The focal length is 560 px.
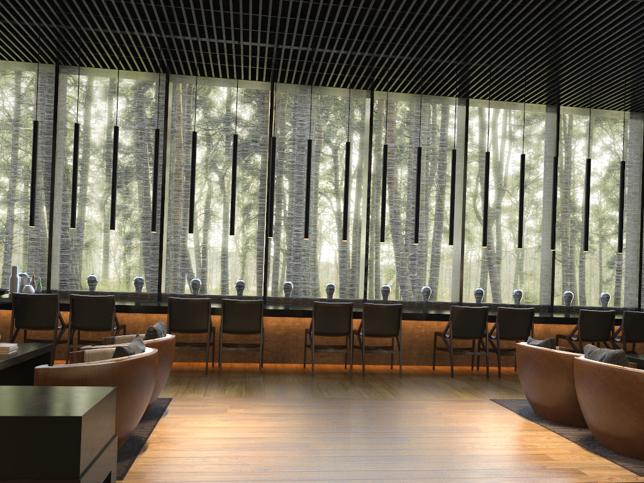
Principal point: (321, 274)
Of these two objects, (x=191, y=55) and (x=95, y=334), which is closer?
(x=95, y=334)

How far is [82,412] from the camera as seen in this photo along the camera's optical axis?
7.19ft

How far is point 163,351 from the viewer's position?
4077 mm

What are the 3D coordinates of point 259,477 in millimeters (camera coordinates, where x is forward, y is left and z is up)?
(3008, 338, -1094)

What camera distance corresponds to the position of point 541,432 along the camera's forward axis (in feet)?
13.6

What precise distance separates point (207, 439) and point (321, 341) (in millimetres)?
3484

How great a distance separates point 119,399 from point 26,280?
4576mm

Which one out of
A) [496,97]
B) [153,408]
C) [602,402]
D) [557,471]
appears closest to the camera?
[557,471]

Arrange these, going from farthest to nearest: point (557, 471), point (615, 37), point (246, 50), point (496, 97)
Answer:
1. point (496, 97)
2. point (246, 50)
3. point (615, 37)
4. point (557, 471)

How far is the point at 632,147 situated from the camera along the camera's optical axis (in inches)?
363

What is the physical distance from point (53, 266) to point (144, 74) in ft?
9.96

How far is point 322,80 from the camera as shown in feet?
26.2

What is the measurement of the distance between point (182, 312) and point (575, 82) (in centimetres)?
620

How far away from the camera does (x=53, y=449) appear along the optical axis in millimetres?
2128

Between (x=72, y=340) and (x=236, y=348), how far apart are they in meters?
1.91

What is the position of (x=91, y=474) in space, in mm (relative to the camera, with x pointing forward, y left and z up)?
(2278, 943, -818)

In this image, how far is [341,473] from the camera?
3.10 meters

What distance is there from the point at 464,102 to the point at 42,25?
19.3 ft

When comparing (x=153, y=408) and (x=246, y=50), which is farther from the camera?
(x=246, y=50)

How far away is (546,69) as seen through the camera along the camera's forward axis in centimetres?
741

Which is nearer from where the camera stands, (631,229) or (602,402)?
(602,402)

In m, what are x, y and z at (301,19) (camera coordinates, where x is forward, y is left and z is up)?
(6.66, 0.24, 3.04)

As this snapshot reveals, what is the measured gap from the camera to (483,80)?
7905 millimetres
